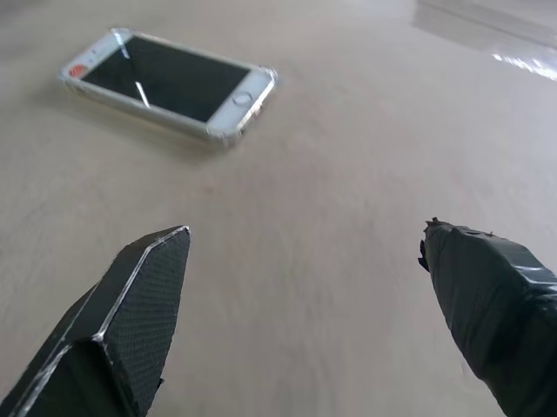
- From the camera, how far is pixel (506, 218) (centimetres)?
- 14.5 centimetres
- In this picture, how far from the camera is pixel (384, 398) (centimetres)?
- 10.9 centimetres
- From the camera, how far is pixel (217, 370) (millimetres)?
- 115 millimetres
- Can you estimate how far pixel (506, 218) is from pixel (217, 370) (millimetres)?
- 132 millimetres
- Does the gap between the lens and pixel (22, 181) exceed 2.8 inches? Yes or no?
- yes
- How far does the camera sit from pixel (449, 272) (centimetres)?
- 8.7 centimetres
